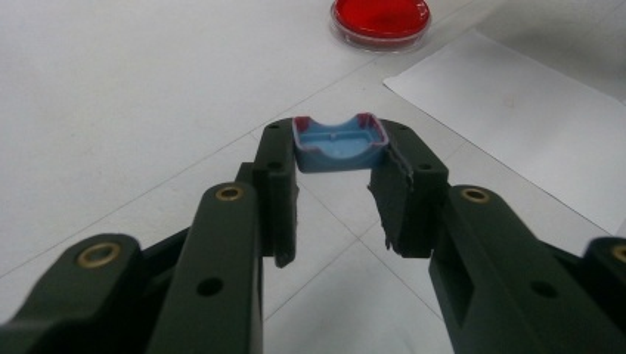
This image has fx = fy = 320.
Find the distance between the sheet near (x=532, y=111) and the dish near (x=380, y=18). Give it in cm. Answer: approx. 12.9cm
hey which is further back, the dish near (x=380, y=18) or the sheet near (x=532, y=111) Answer: the dish
Tell me: pixel (x=9, y=204) or pixel (x=186, y=59), which is nearer the camera? Answer: pixel (x=9, y=204)
